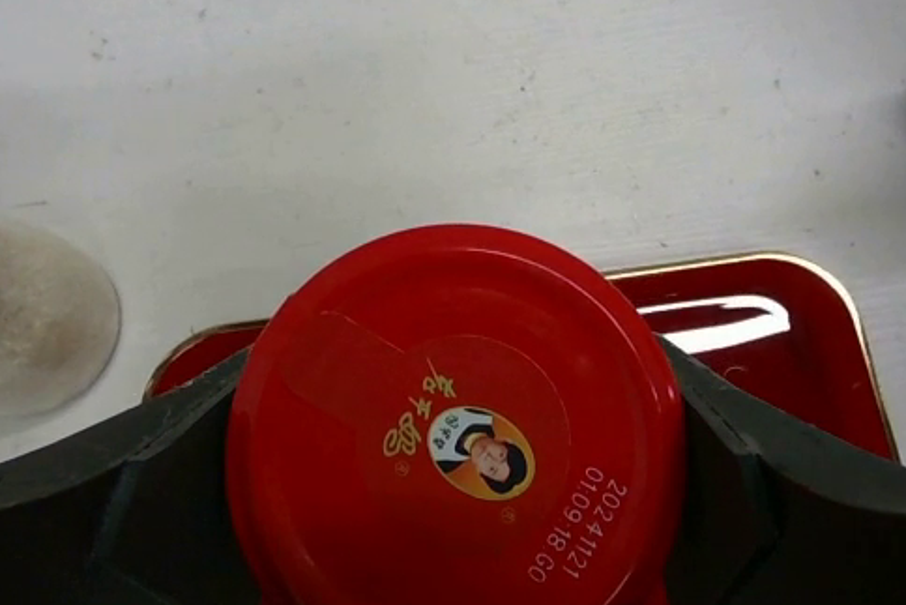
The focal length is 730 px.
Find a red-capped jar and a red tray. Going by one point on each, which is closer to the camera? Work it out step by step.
Red-capped jar: at (457, 435), depth ≈ 10.1 cm
Red tray: at (770, 323), depth ≈ 26.0 cm
Compare the depths: 10.1 < 26.0
Answer: red-capped jar
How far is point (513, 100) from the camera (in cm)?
28.8
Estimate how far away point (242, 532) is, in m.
0.10
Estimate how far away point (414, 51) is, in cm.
29.3
